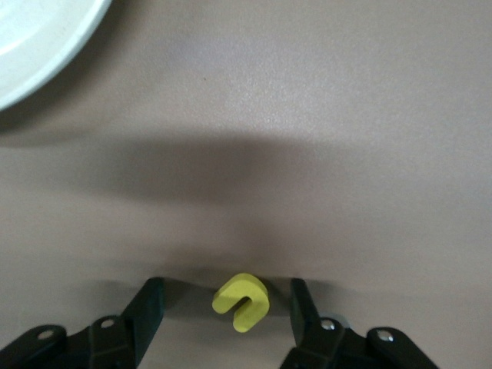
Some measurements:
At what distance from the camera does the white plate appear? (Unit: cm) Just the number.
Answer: 13.0
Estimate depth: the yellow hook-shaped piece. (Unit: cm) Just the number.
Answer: 14.2
